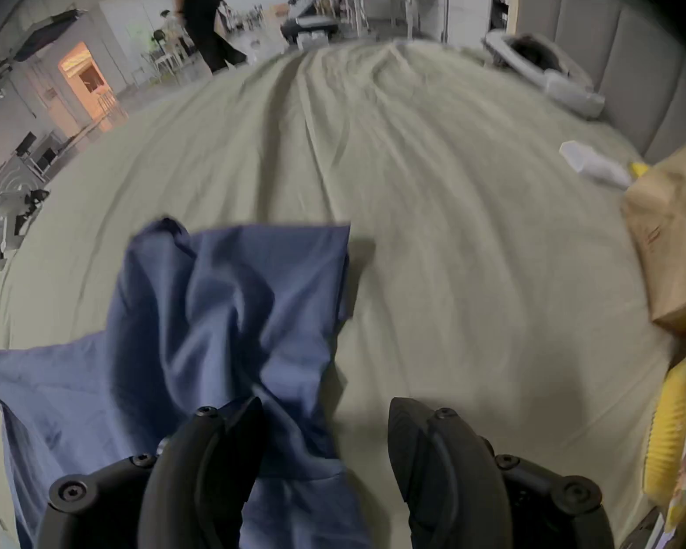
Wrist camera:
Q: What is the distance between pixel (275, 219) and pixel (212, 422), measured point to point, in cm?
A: Approximately 12.3cm.
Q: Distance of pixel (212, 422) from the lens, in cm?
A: Maybe 7.0cm.
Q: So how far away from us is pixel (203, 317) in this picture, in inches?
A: Roughly 5.0in from the viewpoint.
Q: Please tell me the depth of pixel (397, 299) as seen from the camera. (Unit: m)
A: That's 0.125m.
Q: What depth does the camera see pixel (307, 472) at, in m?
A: Maybe 0.092m.
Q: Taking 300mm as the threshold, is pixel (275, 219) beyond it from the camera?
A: No.
